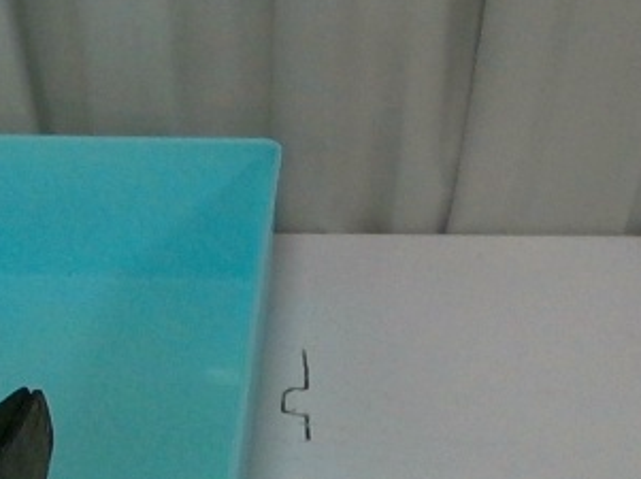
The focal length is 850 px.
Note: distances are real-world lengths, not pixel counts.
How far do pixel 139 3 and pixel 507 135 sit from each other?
24.9 cm

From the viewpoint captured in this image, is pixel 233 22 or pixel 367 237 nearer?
pixel 233 22

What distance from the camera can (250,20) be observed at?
527mm

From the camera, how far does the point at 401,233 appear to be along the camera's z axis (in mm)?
617

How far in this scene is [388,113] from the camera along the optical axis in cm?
55.9

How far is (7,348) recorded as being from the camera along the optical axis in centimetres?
50.0

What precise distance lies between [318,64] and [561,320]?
0.221 metres

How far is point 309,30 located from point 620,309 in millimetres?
265

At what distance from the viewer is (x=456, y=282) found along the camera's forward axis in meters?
0.569

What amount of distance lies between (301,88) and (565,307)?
0.220m

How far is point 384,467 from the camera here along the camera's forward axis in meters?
0.431

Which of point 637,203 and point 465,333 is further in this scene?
point 637,203

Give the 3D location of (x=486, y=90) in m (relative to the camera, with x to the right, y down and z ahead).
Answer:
(0.105, -0.094, 0.537)

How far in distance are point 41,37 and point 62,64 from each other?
0.86 inches

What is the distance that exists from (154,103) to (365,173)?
5.90 inches

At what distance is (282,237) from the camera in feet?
1.998

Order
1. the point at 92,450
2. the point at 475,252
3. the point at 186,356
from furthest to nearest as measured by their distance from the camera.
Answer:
the point at 475,252, the point at 186,356, the point at 92,450

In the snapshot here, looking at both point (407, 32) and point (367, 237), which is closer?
point (407, 32)

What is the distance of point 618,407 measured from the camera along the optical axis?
47.5cm

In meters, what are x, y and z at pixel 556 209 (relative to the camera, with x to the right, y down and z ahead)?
(0.166, -0.021, 0.601)

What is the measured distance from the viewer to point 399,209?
1.983 feet

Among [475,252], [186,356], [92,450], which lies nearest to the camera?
[92,450]

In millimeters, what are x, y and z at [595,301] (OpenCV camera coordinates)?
(178, 40, 555)
